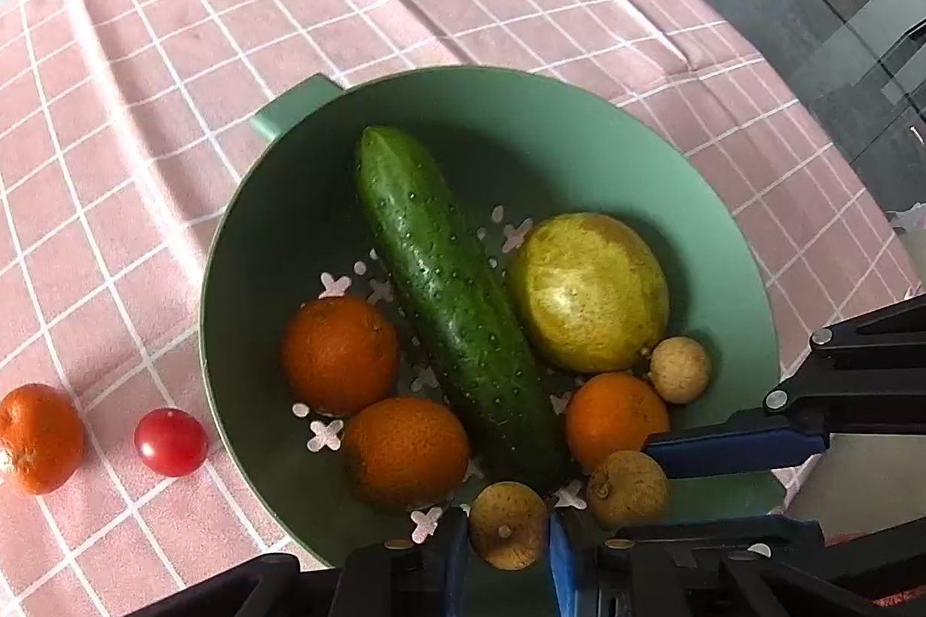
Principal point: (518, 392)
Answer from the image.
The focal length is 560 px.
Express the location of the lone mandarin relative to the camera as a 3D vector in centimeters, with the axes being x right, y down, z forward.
-17.1, 1.8, 14.7
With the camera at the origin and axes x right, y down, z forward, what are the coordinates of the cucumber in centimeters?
-2.0, -2.8, 19.1
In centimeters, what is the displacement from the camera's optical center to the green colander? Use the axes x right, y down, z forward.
-8.2, -3.7, 17.3
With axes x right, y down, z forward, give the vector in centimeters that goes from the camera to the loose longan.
6.2, -1.1, 20.6
